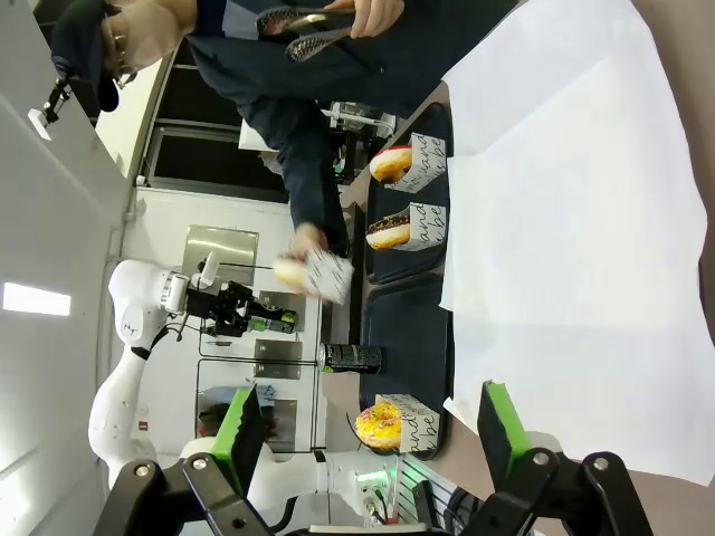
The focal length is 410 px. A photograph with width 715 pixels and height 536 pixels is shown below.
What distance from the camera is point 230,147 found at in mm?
4057

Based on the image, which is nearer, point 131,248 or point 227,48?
point 227,48

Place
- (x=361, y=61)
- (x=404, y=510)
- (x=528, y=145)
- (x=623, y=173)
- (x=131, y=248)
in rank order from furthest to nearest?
(x=131, y=248), (x=404, y=510), (x=361, y=61), (x=528, y=145), (x=623, y=173)

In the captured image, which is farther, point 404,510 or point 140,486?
point 404,510

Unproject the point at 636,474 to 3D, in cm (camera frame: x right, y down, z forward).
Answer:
(20.1, 13.7, 21.4)

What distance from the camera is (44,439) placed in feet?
7.160

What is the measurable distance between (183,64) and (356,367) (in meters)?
4.770

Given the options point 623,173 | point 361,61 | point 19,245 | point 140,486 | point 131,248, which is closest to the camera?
point 140,486

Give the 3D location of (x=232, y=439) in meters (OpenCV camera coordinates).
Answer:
(-0.034, 0.045, 0.106)

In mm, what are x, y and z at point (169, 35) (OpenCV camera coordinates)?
(-287, -387, 516)

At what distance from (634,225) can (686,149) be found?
0.069m

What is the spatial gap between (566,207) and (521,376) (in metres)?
0.157

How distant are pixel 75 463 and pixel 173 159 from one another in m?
3.146

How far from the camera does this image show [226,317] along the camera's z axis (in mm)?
718

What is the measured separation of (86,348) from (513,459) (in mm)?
3760

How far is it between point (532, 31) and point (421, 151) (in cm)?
22.6

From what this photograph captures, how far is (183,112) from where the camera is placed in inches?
157.17

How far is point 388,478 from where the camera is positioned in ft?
2.863

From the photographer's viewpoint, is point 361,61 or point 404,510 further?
point 404,510

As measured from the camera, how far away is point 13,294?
1.972 m

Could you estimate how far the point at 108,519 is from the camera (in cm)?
6.7

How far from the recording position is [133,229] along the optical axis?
3736 mm

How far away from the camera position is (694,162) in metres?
0.183
